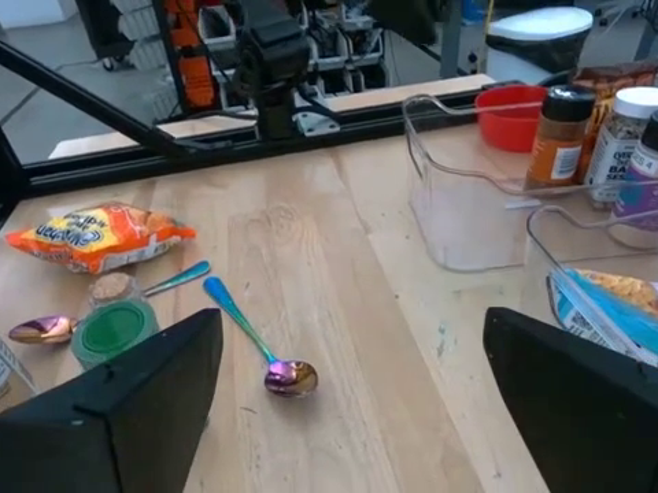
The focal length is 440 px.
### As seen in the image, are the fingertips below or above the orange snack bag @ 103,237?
In the image, the fingertips are below the orange snack bag @ 103,237.

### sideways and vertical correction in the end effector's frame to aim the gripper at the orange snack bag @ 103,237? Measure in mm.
It's 198 millimetres to the left and 76 millimetres down in the gripper's frame.

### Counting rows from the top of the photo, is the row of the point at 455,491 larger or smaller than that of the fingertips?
The row number is larger for the point at 455,491.

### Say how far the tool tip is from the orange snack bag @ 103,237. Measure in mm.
352 millimetres away.

